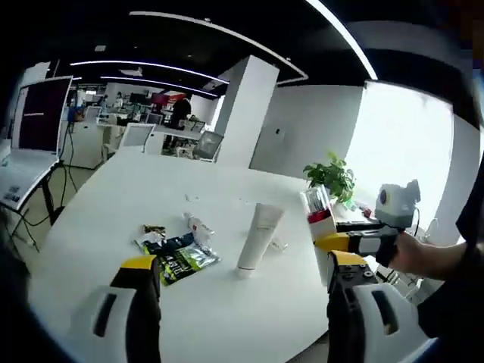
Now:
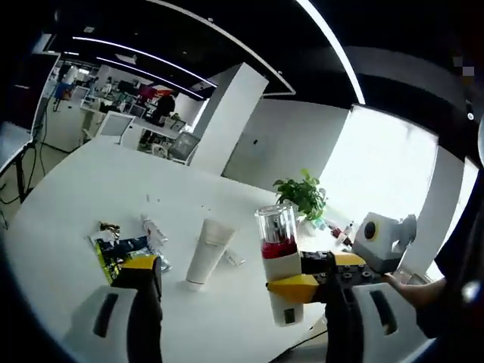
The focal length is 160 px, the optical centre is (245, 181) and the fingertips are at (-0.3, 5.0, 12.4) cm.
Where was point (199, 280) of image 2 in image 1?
[250, 266]
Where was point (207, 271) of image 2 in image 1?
[258, 256]
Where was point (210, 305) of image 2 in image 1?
[262, 288]
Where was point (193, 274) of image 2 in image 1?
[245, 260]
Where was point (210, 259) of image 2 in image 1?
[262, 243]
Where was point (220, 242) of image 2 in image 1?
[271, 225]
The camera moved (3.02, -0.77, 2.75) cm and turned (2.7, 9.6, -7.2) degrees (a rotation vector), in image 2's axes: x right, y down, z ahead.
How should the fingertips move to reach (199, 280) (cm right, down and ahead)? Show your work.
Match in image 1: (250, 266)
Lens distortion: too large to triangulate
Depth ≈ 26.5 cm
Right of the camera ≈ -9.1 cm
Down from the camera ≈ 19.7 cm
Offset = (right, down, depth) − fingertips = (-9.1, 19.7, 26.5) − (-0.3, 5.0, 12.4) = (-8.8, 14.7, 14.1) cm
Between the fingers? no
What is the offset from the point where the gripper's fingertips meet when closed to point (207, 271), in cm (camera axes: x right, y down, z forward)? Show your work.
Match in image 1: (258, 256)
Lens distortion: too large to triangulate
Depth ≈ 26.2 cm
Right of the camera ≈ -7.1 cm
Down from the camera ≈ 16.9 cm
Offset = (right, down, depth) − fingertips = (-7.1, 16.9, 26.2) − (-0.3, 5.0, 12.4) = (-6.8, 11.9, 13.8) cm
Between the fingers? no
